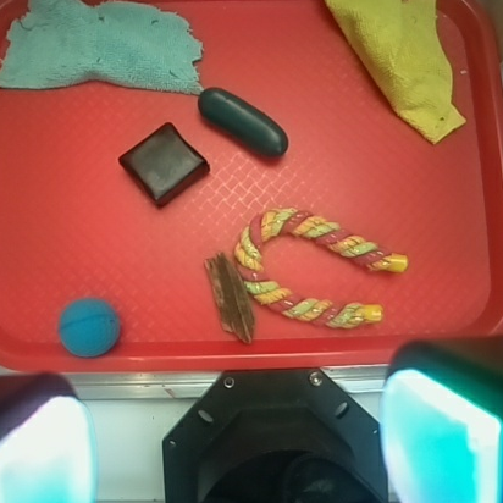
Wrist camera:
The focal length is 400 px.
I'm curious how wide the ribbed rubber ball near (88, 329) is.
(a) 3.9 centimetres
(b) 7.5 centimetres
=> a
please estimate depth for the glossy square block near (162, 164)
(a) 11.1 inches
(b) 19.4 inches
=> a
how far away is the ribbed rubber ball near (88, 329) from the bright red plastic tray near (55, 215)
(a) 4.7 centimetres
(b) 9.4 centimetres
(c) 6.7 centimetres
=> b
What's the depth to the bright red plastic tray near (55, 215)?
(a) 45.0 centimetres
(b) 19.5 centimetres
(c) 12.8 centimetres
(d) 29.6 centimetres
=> d
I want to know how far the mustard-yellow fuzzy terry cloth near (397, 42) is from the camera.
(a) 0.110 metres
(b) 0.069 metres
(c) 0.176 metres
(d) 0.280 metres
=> d
